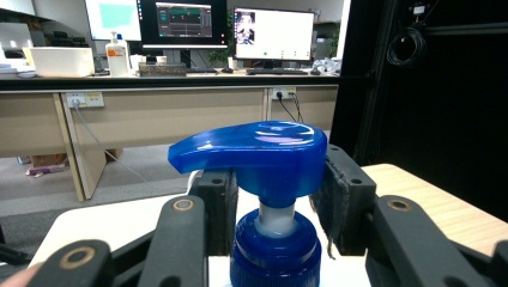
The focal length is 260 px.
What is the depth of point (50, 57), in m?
1.340
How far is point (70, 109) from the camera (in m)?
1.394
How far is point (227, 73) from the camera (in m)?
1.770
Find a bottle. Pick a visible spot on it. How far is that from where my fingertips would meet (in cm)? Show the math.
Where the fingertips would meet: pixel (276, 161), depth ≈ 11.4 cm
Bottle: pixel (115, 49), depth ≈ 137.3 cm
Ahead = object depth − fingertip depth = 137.3 − 11.4 = 125.9 cm
Right of the fingertips ≈ -74.4 cm
Down from the fingertips ≈ -51.0 cm
Straight-line distance = √(ahead² + right² + down²) = √(125.9² + (-74.4)² + (-51.0)²) = 154.9 cm
